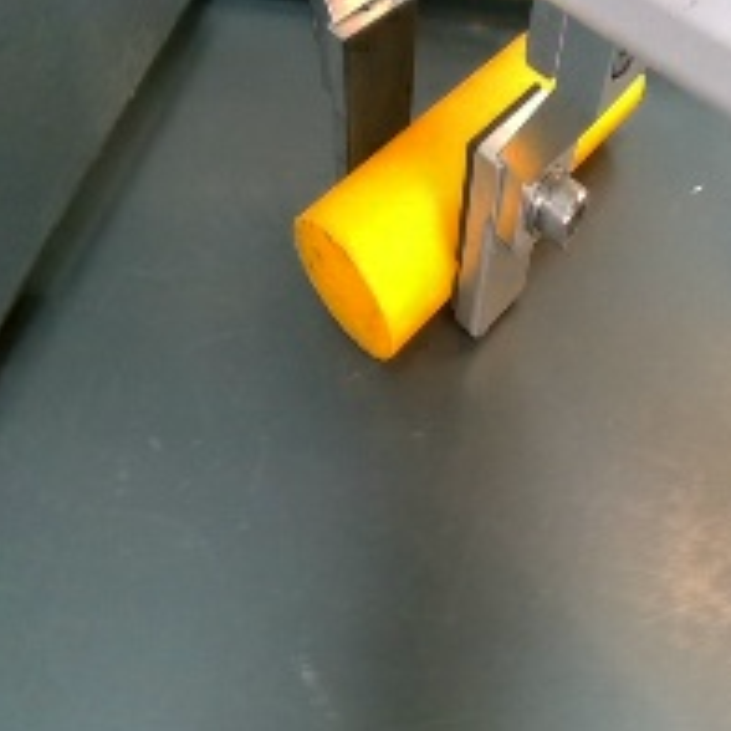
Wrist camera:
<question>What's the 3D distance pixel x=356, y=233 to pixel x=557, y=430?
1) 40.7 centimeters 2) 5.6 centimeters 3) 21.0 centimeters 4) 10.8 centimeters</question>
<answer>2) 5.6 centimeters</answer>
<question>what depth is pixel x=710, y=307 at
1) 23.1 centimeters 2) 59.7 centimeters 3) 37.1 centimeters 4) 14.4 centimeters</question>
<answer>4) 14.4 centimeters</answer>
<question>the camera and pixel x=356, y=233 less than 23 centimeters apart?
1) No 2) Yes</question>
<answer>2) Yes</answer>
<question>In three-dimensional space, how far apart are pixel x=270, y=285 and pixel x=617, y=274?
1) 17.1 centimeters 2) 9.0 centimeters 3) 32.2 centimeters 4) 60.6 centimeters</question>
<answer>2) 9.0 centimeters</answer>
<question>Please verify whether the lens is less than 8 centimeters from pixel x=617, y=274.
1) Yes 2) No</question>
<answer>2) No</answer>
